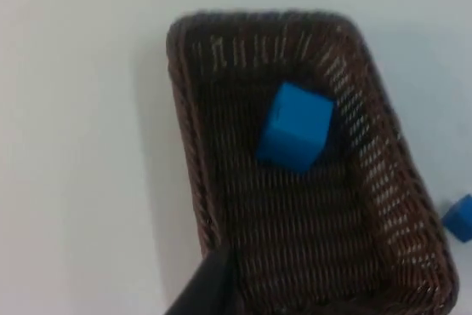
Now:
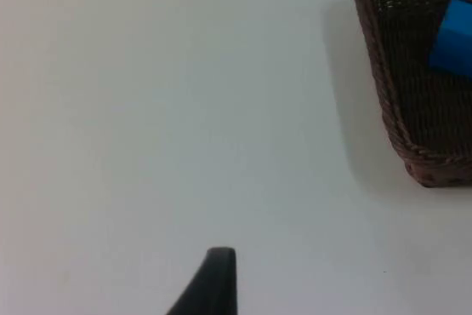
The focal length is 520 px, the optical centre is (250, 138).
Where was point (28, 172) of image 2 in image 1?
out of view
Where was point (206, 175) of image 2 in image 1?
out of view
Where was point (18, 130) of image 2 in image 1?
out of view
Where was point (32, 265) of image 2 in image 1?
out of view
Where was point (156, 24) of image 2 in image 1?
out of view
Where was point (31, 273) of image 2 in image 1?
out of view
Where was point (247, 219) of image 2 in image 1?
out of view
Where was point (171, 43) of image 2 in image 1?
out of view
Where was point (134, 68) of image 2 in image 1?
out of view
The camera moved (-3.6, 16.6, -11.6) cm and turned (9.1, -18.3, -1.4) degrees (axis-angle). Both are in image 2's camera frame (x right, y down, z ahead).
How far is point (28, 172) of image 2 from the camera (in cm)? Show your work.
Same point in image 1: out of view, so can't triangulate
Depth by eye ≈ 50.0 cm
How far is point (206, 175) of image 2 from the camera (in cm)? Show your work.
Same point in image 1: out of view, so can't triangulate
Depth by eye ≈ 48.8 cm
